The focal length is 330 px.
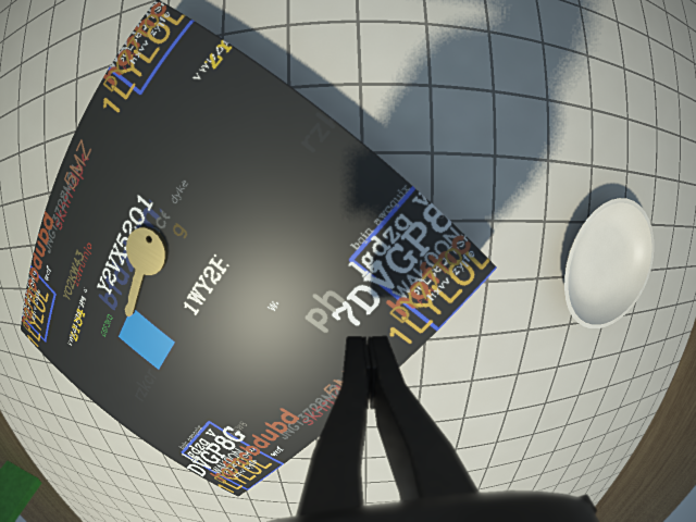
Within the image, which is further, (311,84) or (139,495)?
(139,495)

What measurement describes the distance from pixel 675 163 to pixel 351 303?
277 millimetres

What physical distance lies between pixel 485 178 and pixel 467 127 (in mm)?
30

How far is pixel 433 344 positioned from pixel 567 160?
144 millimetres

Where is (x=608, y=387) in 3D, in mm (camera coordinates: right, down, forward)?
(239, 116, 222)

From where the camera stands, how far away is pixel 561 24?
0.139 m

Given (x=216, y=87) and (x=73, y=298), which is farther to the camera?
(x=73, y=298)

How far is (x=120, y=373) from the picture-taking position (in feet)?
0.577

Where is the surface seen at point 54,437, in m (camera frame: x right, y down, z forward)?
(-0.353, 0.213, 0.245)

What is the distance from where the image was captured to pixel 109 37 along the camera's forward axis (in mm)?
138

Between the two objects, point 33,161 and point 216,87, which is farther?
point 33,161

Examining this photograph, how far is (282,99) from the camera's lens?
0.132 metres

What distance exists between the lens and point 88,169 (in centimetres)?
13.7

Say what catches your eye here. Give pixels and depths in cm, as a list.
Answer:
- key (144, 260): 14.9 cm
- box (240, 257): 15.3 cm
- bowl (609, 263): 18.2 cm

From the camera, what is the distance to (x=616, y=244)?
177 millimetres

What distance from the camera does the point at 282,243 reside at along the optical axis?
5.95 inches

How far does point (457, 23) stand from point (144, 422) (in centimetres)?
32.8

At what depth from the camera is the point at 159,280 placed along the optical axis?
15.6 centimetres
